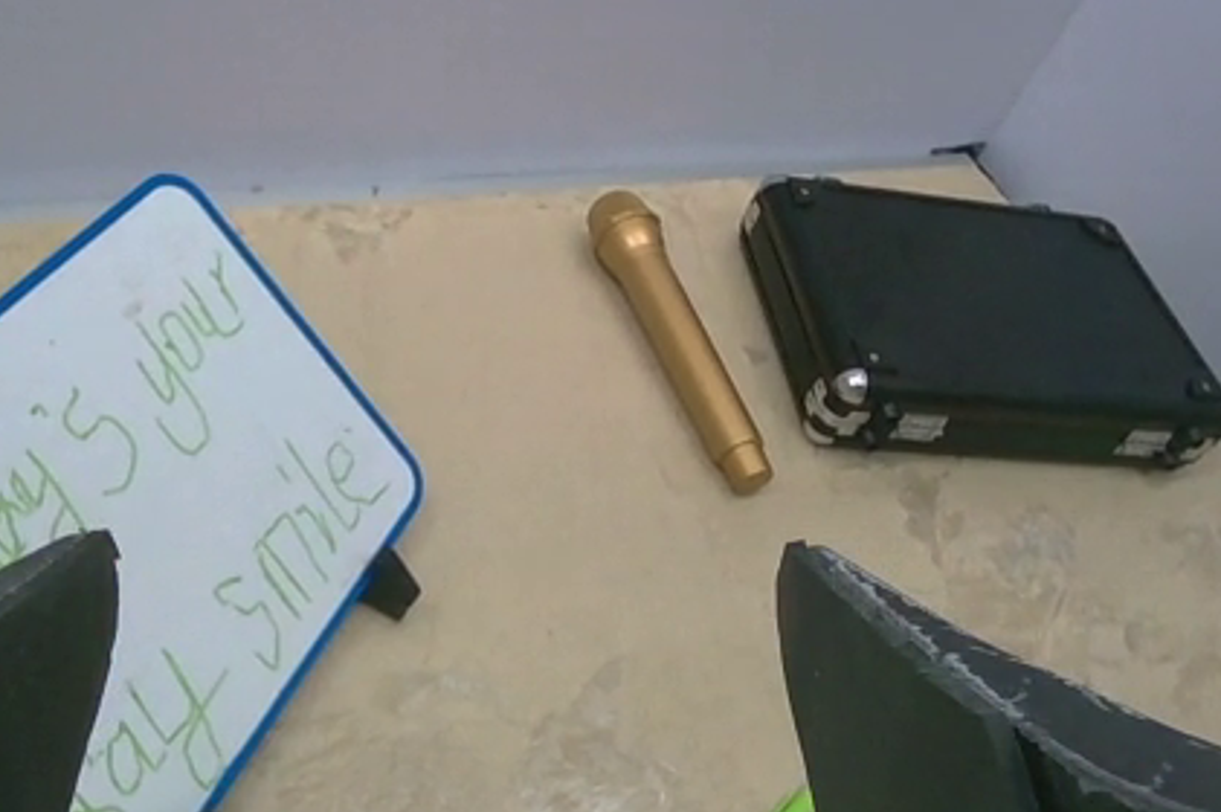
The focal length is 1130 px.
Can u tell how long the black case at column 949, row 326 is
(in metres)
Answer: I'd guess 0.295 metres.
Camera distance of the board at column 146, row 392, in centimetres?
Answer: 48.9 centimetres, roughly.
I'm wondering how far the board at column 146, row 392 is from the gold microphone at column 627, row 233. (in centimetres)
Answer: 37.2 centimetres
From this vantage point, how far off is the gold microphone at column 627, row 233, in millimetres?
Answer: 758 millimetres or so.
